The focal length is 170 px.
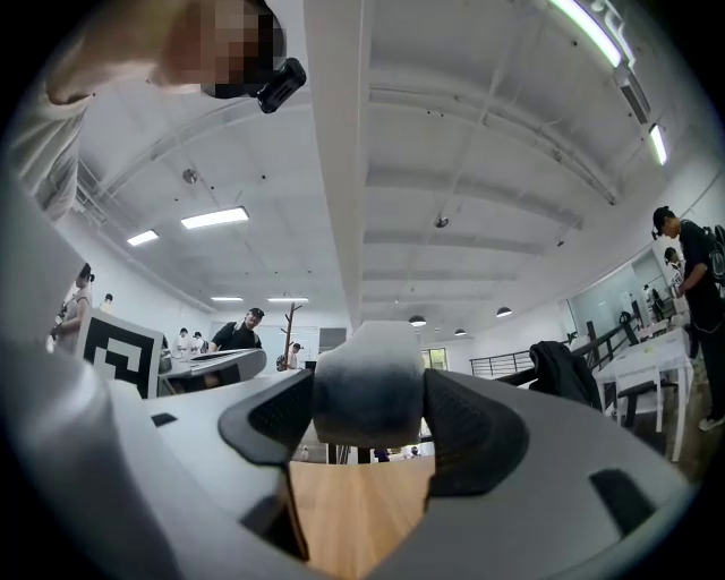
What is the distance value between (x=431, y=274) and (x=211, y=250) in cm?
634.7

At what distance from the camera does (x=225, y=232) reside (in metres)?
3.212

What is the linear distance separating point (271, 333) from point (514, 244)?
7.959m

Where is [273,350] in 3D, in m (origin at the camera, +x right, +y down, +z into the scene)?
(-3.026, 2.030, 5.132)

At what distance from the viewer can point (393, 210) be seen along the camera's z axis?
118.46 inches

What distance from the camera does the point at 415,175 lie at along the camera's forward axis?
2.298m

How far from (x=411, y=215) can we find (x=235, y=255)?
454.3 cm

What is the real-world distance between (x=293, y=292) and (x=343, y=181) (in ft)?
19.363

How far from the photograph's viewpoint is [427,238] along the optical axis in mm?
3530

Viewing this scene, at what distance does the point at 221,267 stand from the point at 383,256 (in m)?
4.972

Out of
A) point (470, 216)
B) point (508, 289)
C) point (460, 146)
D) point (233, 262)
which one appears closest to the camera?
point (460, 146)

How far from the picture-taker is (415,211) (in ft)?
9.903

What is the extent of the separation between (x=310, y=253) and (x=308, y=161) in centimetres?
231.1

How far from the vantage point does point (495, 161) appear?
187.6 cm

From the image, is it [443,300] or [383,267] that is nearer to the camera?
[383,267]

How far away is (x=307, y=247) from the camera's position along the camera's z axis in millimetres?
3925

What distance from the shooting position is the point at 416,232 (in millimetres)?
3544

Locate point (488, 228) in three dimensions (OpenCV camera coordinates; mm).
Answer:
(2806, -1388, 3300)

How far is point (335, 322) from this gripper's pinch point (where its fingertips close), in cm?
603.0

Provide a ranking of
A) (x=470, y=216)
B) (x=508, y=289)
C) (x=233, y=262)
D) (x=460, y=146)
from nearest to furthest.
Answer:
(x=460, y=146) < (x=470, y=216) < (x=233, y=262) < (x=508, y=289)

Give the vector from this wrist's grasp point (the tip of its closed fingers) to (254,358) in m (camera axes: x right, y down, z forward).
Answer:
(-0.132, 0.034, 0.079)

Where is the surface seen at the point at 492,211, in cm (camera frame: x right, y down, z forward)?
(257.5, -158.5, 285.1)

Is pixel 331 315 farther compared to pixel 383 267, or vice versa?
pixel 331 315

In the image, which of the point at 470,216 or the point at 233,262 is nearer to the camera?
the point at 470,216

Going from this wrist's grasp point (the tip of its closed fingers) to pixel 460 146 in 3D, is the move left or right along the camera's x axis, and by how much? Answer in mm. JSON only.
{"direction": "right", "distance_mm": 1324}

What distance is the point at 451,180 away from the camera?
91.46 inches

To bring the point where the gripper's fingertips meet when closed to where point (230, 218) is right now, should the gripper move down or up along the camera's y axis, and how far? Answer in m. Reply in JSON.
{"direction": "up", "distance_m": 1.003}
